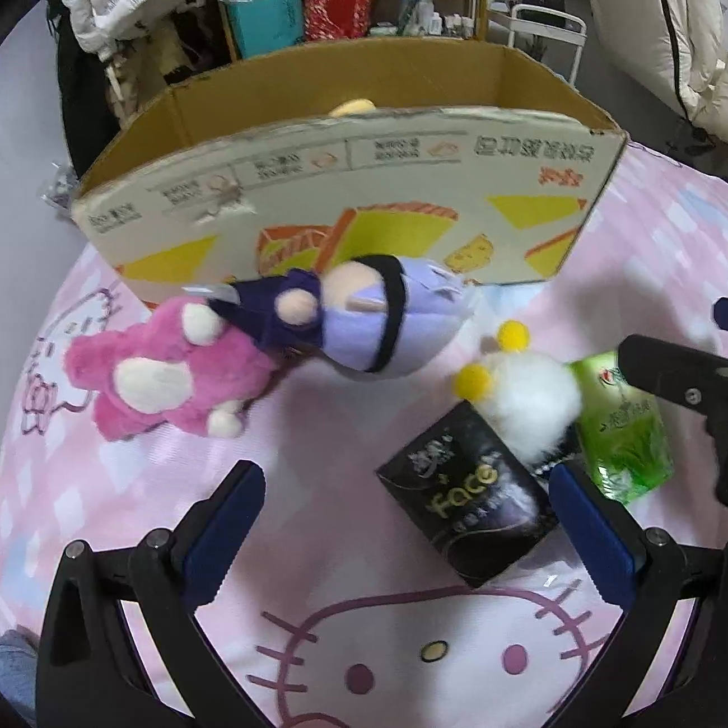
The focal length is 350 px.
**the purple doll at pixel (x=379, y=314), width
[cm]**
~3.8 cm

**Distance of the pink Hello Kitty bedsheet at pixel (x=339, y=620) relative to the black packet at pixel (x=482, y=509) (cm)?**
~8.3 cm

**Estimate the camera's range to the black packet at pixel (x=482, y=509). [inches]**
~4.5 in

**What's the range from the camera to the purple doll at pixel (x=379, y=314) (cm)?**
~11.6 cm

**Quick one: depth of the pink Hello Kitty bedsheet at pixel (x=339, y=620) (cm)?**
~11.9 cm

